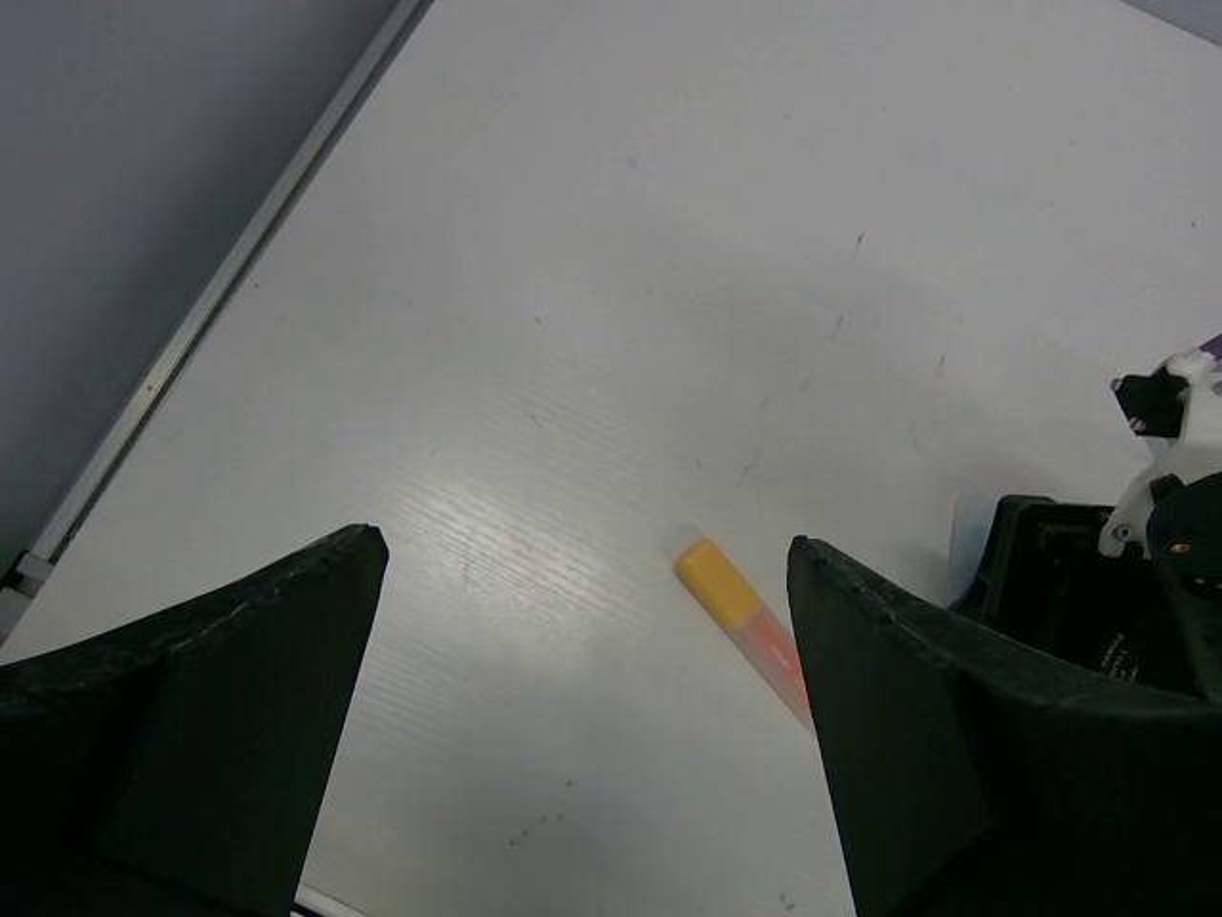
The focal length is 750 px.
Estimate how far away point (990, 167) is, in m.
0.457
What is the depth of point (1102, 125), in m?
0.473
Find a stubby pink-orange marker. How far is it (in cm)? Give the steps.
Pixel: (707, 572)
Edges: (740, 647), (776, 617)
Apparent size = sqrt((776 - 740)^2 + (647 - 617)^2) = 47 px
True size ≈ 2.4 cm
Distance from the camera = focal length * true size / apparent size = 750 * 2.4 / 47 = 38.3 cm
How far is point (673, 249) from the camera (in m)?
0.423
